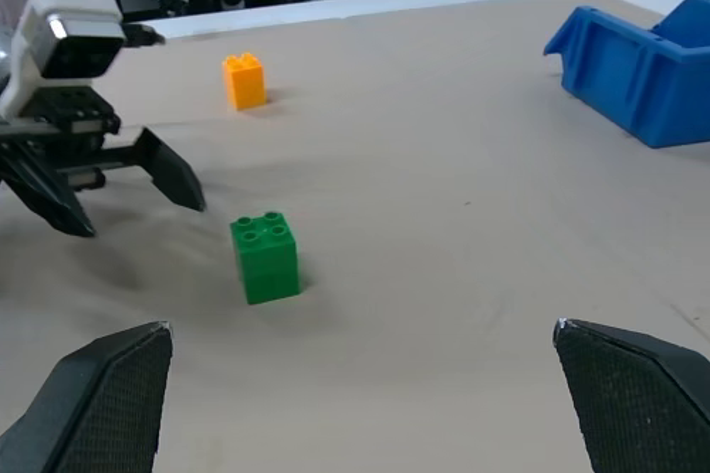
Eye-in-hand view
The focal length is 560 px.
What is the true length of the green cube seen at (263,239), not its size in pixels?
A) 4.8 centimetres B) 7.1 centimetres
A)
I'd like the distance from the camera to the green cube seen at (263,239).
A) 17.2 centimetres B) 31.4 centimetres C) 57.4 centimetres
B)
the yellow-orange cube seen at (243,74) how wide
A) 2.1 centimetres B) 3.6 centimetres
B)
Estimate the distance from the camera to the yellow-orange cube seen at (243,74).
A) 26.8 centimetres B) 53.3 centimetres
B)
